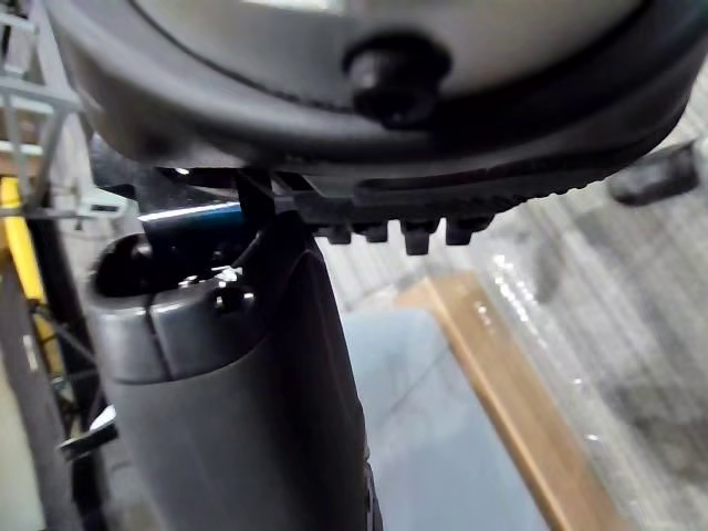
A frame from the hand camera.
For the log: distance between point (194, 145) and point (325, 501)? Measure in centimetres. Roughly 7.7 centimetres.
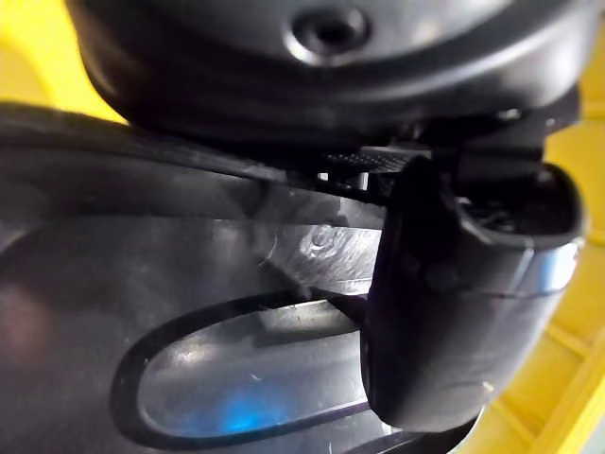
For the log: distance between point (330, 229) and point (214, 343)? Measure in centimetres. Roughly 5.7 centimetres.
